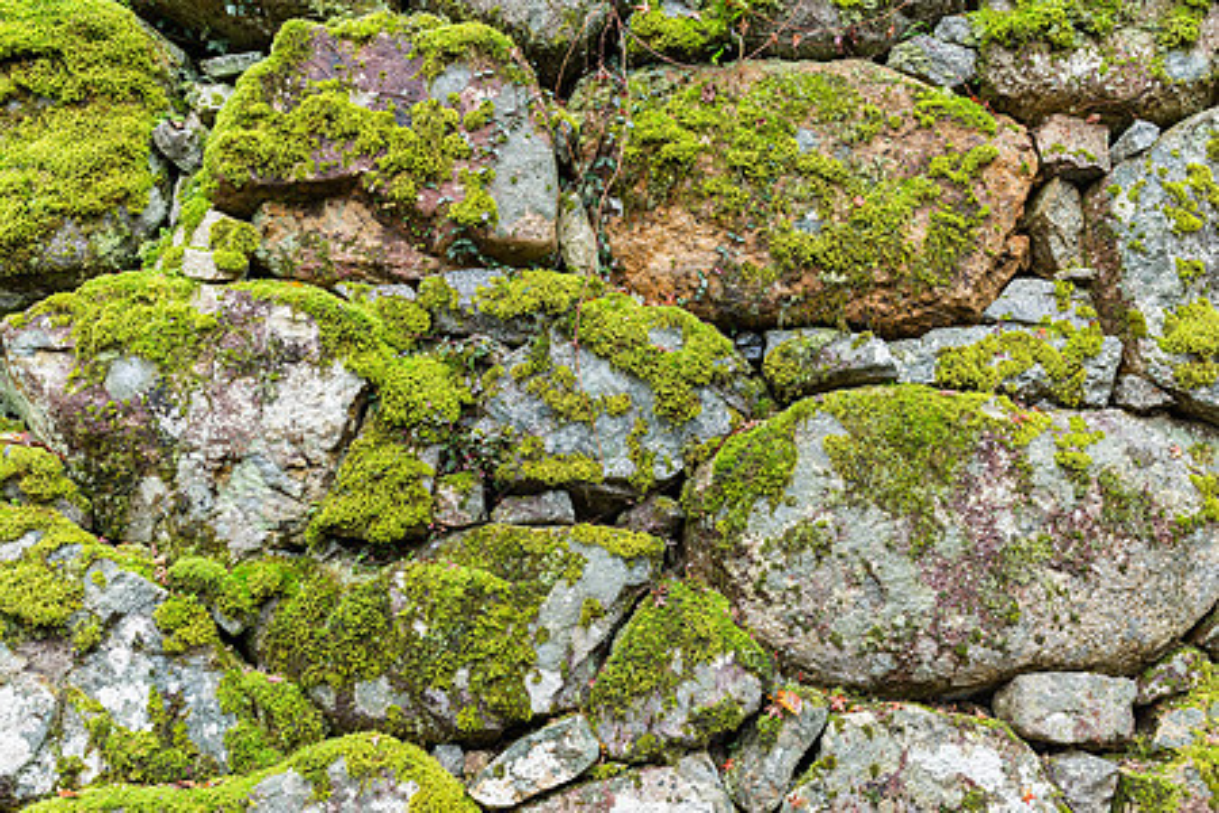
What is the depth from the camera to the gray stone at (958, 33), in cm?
562.1
